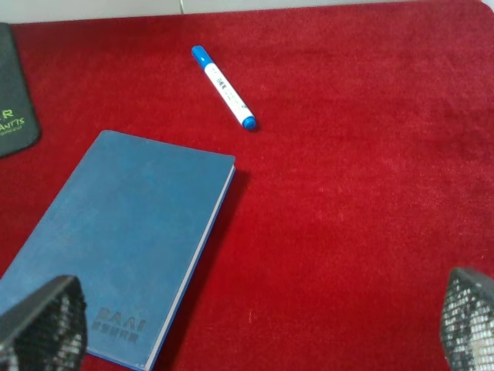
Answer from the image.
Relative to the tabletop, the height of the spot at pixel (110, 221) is 17 millimetres.
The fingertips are 266 millimetres off the tabletop.
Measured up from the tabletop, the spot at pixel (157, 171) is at 18 millimetres.
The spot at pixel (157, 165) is 18 millimetres above the tabletop.
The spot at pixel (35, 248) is 16 millimetres above the tabletop.
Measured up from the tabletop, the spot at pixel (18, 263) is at 15 millimetres.
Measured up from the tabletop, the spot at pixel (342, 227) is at 0 millimetres.
